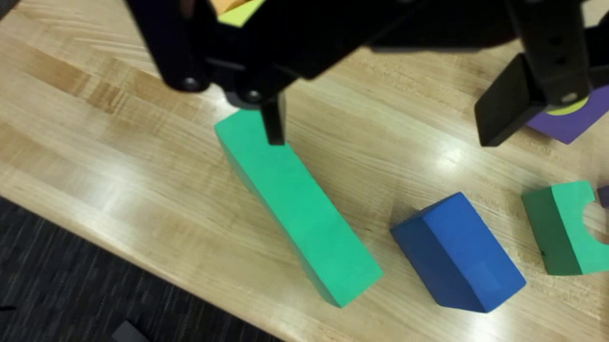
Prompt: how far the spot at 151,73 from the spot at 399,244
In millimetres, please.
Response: That's roughly 257mm.

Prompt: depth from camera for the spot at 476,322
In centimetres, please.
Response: Its depth is about 27cm.

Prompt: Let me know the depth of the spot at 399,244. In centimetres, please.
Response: Maybe 28cm.

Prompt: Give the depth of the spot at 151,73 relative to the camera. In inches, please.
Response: Looks like 12in.

